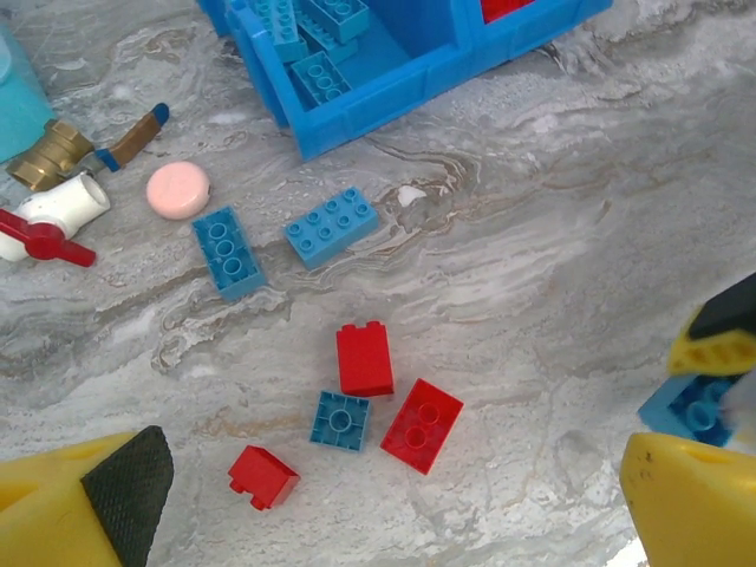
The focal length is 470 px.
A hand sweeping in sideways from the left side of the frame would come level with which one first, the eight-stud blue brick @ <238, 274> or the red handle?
The red handle.
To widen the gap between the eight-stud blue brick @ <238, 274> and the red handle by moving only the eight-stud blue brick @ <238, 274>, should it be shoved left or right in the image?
Right.
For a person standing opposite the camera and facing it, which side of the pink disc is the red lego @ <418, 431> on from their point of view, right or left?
Left.
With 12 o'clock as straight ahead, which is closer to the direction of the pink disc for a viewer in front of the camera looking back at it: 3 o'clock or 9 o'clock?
3 o'clock.
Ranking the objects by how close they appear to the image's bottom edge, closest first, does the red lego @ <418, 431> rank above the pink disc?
Yes.
